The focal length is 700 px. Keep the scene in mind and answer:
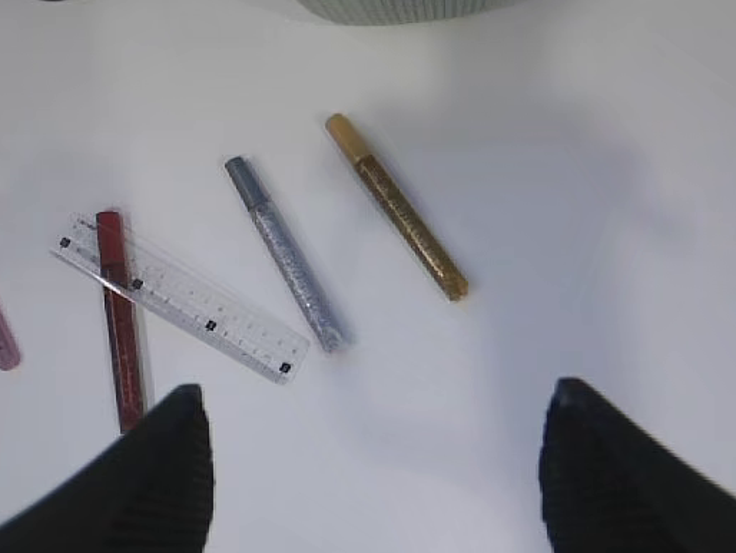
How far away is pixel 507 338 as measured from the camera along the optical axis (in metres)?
0.393

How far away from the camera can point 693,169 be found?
38.4cm

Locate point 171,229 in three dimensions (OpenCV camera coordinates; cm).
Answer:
(-11.9, -2.8, 42.8)

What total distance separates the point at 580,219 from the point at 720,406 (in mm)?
122

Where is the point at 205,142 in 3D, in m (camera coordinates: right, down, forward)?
(-0.099, -0.082, 0.429)

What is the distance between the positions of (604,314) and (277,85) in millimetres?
234

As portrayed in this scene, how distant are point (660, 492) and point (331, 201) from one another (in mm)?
343

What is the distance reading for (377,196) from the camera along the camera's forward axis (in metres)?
0.401

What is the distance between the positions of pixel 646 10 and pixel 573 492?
0.366 meters

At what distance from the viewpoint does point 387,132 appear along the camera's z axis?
41.2 cm

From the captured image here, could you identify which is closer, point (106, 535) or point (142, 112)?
point (106, 535)

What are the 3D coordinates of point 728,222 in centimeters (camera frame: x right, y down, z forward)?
(19.5, -2.9, 37.9)

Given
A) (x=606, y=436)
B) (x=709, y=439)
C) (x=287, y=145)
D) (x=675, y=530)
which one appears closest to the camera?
(x=675, y=530)

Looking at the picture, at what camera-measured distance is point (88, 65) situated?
0.446 metres

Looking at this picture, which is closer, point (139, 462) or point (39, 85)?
point (139, 462)

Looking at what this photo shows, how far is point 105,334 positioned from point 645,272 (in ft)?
1.033

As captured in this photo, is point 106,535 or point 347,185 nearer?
point 106,535

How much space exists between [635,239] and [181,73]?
288 mm

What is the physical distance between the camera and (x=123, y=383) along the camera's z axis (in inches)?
16.30

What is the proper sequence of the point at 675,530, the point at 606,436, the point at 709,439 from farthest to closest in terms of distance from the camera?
1. the point at 709,439
2. the point at 606,436
3. the point at 675,530

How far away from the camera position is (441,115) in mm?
408

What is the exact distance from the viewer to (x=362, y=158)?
40.2 cm

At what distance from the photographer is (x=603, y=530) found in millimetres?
94
